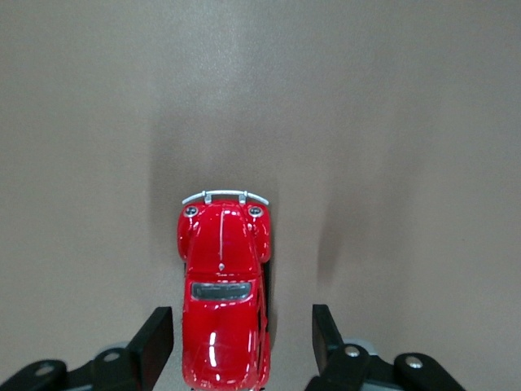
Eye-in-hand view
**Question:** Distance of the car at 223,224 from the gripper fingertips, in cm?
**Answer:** about 5.6 centimeters

